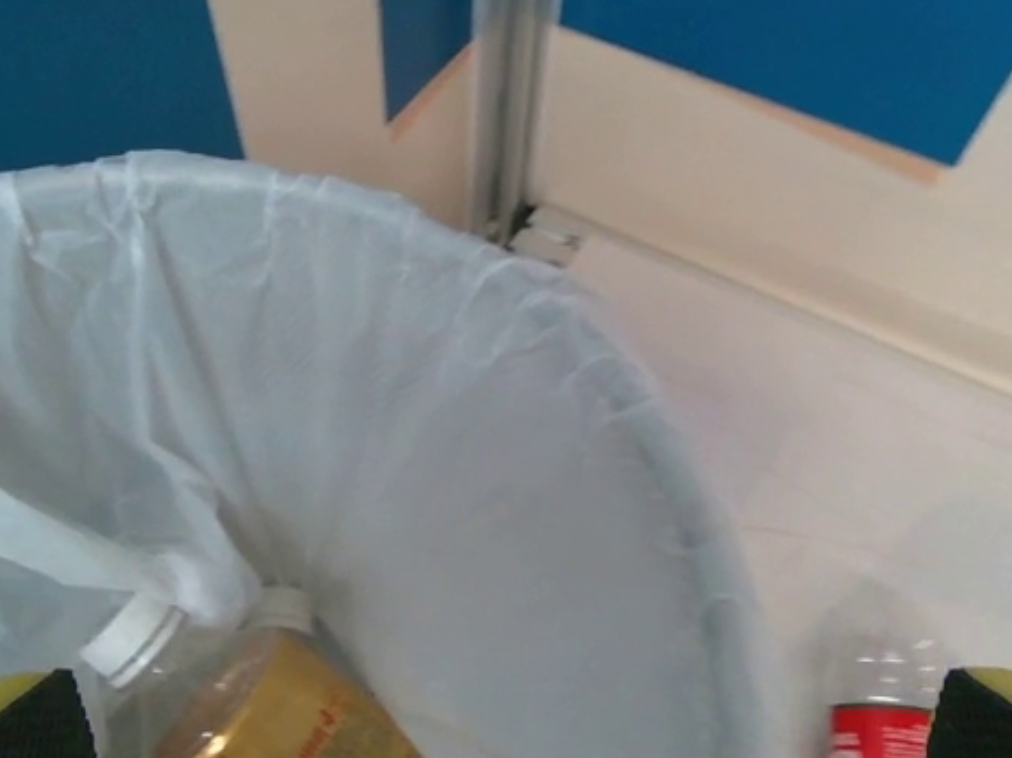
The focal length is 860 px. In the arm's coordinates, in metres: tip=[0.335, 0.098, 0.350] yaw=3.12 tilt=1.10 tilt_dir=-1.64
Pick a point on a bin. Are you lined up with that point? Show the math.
Bin: pixel (533, 340)
Spot straight below the gripper: below the picture
Error right in the picture ≈ 0.014 m
Error up in the picture ≈ 0.110 m
Picture right, in the arm's axes = (cos(yaw), sin(yaw)) = (cos(3.12), sin(3.12)) = (-1.000, 0.022)
Picture up, in the arm's axes = (-sin(yaw), cos(yaw)) = (-0.022, -1.000)
Move = error right · picture right + error up · picture up = 0.014 · (-1.000, 0.022) + 0.110 · (-0.022, -1.000) = (-0.016, -0.110) m
New position = tip + move = (0.335, 0.098) + (-0.016, -0.110) = (0.319, -0.012) m
Length of the move = √((-0.016)² + (-0.110)²) = 0.111 m
Lined up (within 0.02 m)? 0.111 ≥ 0.02, so no
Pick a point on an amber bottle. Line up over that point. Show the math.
Amber bottle: pixel (259, 734)
Spot straight below the gripper: below the picture
Error right in the picture ≈ -0.064 m
Error up in the picture ≈ 0.050 m
Picture right, in the arm's axes = (cos(yaw), sin(yaw)) = (cos(3.12), sin(3.12)) = (-1.000, 0.022)
Picture up, in the arm's axes = (-sin(yaw), cos(yaw)) = (-0.022, -1.000)
Move = error right · picture right + error up · picture up = -0.064 · (-1.000, 0.022) + 0.050 · (-0.022, -1.000) = (0.063, -0.051) m
New position = tip + move = (0.335, 0.098) + (0.063, -0.051) = (0.398, 0.047) m
Length of the move = √(0.063² + (-0.051)²) = 0.081 m
Lined up already (within 0.02 m)? 0.081 ≥ 0.02, so no
